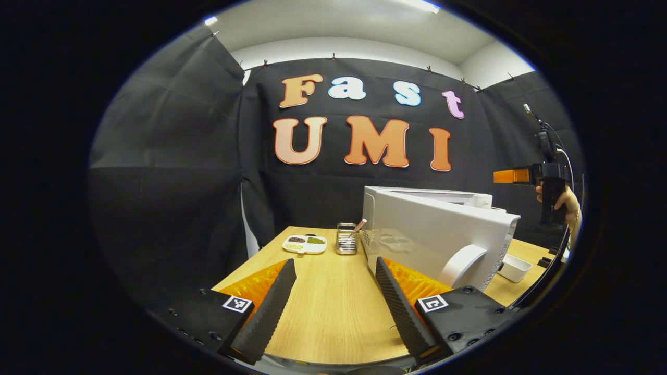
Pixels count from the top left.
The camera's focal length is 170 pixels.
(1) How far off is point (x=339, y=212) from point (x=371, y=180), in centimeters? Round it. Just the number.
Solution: 27
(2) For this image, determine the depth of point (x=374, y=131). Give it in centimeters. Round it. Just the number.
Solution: 85
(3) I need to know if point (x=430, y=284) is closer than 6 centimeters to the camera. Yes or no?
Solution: no
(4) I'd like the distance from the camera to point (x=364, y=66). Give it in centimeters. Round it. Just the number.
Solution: 86
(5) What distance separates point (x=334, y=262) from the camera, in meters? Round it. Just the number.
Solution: 0.47
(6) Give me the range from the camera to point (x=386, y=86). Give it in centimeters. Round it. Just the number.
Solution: 85
